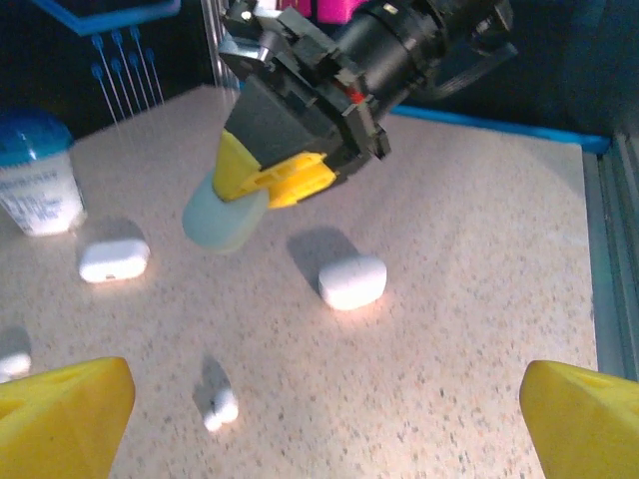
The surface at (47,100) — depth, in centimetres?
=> roughly 55.4 centimetres
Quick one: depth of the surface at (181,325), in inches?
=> roughly 12.4 inches
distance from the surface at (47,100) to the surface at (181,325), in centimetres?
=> roughly 45.7 centimetres
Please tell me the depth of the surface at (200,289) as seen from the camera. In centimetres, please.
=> roughly 34.6 centimetres
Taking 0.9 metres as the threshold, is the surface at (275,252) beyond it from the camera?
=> no
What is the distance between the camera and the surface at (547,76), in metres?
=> roughly 0.589 metres
